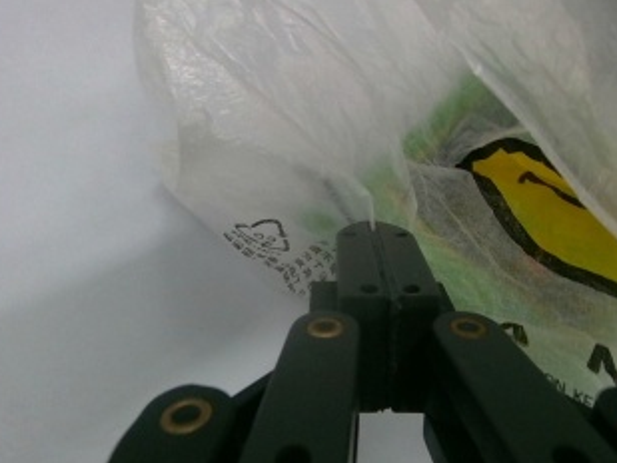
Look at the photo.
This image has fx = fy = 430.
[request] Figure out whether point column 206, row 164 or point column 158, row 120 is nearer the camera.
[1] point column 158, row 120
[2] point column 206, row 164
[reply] [2]
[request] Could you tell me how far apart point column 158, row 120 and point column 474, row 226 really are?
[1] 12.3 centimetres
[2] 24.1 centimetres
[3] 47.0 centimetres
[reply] [1]
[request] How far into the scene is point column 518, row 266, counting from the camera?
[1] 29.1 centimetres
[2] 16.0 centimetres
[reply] [2]
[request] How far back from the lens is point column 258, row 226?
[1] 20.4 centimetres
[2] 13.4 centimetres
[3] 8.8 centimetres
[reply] [2]
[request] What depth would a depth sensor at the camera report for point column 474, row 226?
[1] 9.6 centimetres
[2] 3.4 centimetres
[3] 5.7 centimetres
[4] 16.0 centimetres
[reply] [4]
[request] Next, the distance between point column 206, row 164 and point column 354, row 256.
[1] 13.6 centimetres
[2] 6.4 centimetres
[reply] [2]
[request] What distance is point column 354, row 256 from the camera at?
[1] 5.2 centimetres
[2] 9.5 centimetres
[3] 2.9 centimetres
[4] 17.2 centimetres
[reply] [2]
